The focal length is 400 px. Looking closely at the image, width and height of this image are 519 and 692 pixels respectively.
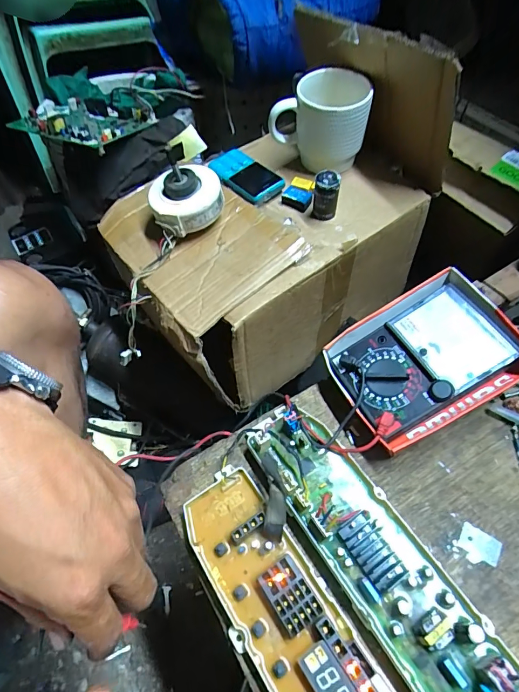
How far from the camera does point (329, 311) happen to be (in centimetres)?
55.8

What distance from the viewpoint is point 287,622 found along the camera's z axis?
297 mm

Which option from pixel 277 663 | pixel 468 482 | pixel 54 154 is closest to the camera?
pixel 277 663

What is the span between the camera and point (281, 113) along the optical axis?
0.49m

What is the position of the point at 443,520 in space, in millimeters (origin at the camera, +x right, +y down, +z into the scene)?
(165, 156, 354)

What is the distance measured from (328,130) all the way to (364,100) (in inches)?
1.96

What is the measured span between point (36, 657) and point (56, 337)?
511 millimetres

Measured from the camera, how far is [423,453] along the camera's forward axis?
0.39 meters

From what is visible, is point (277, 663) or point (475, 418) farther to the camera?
point (475, 418)

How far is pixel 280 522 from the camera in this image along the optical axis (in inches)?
12.89

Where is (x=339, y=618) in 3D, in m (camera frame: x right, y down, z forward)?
(0.062, 0.210, 0.305)

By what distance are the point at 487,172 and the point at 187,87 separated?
18.91 inches

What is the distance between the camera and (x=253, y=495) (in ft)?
1.19

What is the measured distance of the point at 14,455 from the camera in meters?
0.19

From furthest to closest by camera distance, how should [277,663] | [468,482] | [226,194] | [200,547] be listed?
[226,194]
[468,482]
[200,547]
[277,663]

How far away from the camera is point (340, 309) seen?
1.885 feet

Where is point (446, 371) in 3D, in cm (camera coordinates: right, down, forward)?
(17.5, 2.4, 36.9)

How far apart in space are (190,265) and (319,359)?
0.26 meters

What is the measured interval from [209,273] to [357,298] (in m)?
0.23

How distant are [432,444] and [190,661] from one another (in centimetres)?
47.1

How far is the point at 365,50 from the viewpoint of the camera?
0.46 metres

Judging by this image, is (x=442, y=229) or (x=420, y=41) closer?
(x=420, y=41)
